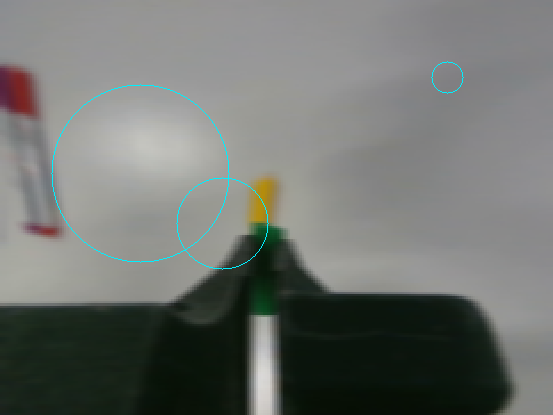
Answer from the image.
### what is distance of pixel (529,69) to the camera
22.8 cm.

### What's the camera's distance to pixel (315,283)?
9.4 cm.

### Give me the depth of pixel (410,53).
24.1 cm.

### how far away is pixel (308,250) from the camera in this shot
24.1 cm.

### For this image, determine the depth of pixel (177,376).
3.6 cm.

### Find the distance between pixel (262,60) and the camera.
25.8 cm.

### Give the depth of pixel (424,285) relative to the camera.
22.7 cm.

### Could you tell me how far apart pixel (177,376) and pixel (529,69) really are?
28.4 cm.

